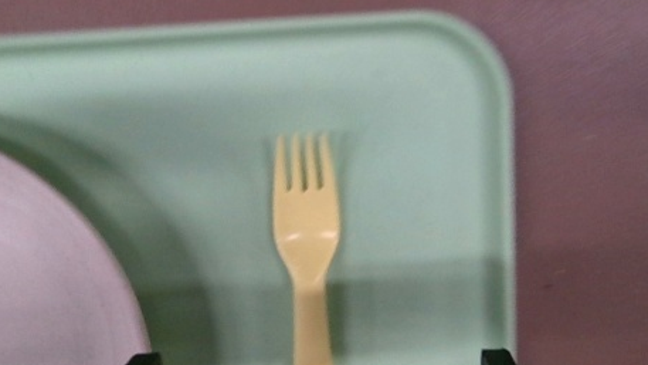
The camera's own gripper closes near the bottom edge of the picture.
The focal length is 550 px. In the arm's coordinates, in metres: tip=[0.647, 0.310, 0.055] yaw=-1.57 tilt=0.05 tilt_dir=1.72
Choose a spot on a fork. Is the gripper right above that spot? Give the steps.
Fork: at (309, 316)
Going straight down, the gripper lands at: (338, 292)
Error right in the picture ≈ -0.011 m
Error up in the picture ≈ -0.009 m
Picture right, in the arm's axes = (cos(yaw), sin(yaw)) = (cos(-1.57), sin(-1.57)) = (0.001, -1.000)
Picture up, in the arm's axes = (-sin(yaw), cos(yaw)) = (1.000, 0.001)
Move = error right · picture right + error up · picture up = -0.011 · (0.001, -1.000) + (-0.009) · (1.000, 0.001) = (-0.009, 0.011) m
Goal = tip + move = (0.647, 0.310) + (-0.009, 0.011) = (0.638, 0.321) m
Distance to move = √((-0.009)² + 0.011²) = 0.014 m
Lined up (within 0.02 m)? 0.014 < 0.02, so yes
